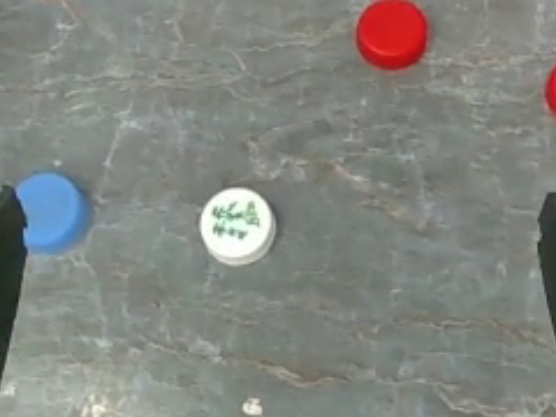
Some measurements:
> A horizontal scan of the image sees the white cap at x=237, y=225 before the blue cap at x=56, y=209. At which edge, left or right, does the scan finish?
Left.
> Is the right half of the image free of the blue cap at x=56, y=209?
Yes.
